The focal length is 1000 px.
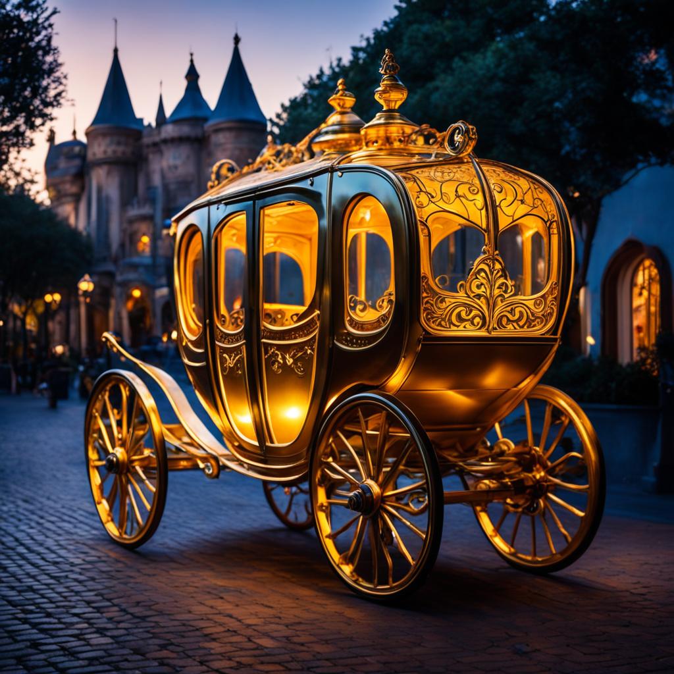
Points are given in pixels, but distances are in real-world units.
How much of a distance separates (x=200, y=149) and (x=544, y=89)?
5615 cm

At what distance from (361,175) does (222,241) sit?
1797 millimetres

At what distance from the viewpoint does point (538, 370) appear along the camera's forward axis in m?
6.03

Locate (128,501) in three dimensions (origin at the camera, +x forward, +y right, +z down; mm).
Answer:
(8125, -1695, 1341)

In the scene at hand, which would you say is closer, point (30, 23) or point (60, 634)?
point (60, 634)

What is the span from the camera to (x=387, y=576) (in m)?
5.89

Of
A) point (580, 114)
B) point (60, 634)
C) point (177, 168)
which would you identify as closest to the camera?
point (60, 634)

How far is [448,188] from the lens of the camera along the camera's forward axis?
5707mm

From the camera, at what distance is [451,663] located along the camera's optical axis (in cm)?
434

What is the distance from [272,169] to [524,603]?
141 inches

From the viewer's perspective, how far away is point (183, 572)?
6301mm

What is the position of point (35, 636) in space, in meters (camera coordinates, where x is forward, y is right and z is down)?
(4.86, -1.47, 1.46)

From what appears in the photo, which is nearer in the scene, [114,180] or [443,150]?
[443,150]

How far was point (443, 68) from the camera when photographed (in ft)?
78.9

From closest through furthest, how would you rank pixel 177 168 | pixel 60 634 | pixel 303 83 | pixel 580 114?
pixel 60 634 → pixel 580 114 → pixel 303 83 → pixel 177 168

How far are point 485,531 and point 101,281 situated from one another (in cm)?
6731

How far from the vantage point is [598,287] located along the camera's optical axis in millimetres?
21172

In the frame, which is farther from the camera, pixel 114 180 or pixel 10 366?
pixel 114 180

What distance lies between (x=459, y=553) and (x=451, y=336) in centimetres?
209

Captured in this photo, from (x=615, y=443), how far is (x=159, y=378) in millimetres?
5384

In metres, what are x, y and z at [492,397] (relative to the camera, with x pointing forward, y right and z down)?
(6.00, 0.94, 0.37)

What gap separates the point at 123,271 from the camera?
6738cm

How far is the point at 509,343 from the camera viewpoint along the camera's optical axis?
5785 millimetres
